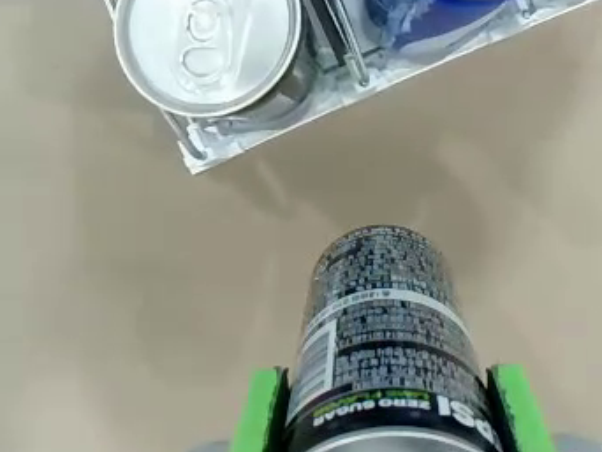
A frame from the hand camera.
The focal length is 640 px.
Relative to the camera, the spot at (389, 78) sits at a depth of 28.0 cm.
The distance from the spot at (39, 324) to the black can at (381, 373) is 24.6 cm.
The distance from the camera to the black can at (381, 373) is 12.4 cm.
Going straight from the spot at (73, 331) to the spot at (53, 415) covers 5.3 cm.
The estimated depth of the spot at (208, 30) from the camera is 16.4 cm.
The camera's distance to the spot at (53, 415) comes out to 32.0 cm.
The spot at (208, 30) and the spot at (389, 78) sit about 13.4 cm from each other.
